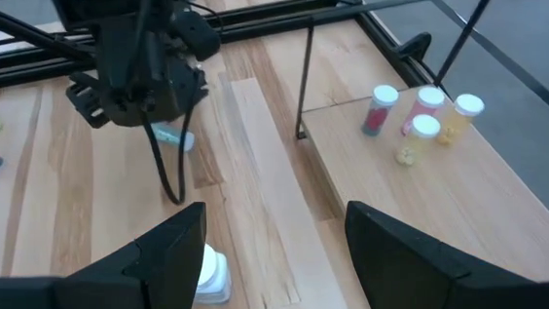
### In a horizontally flipped copy of this photo, is the white bottle at pixel column 212, row 286 to the left or right of the pink bottle at pixel column 431, row 96?
right

### Say the white cap at pixel column 468, row 104 is blown rightward. Does it drift toward the middle or the edge of the image?
the edge

### If the white bottle at pixel column 212, row 286 tows the white cap at pixel column 468, row 104 behind it, which way is the pair heading in the image, right or left?
left

### Scanning the camera image from right to left, does the pink bottle at pixel column 431, row 96 show up earlier than the gripper?
yes

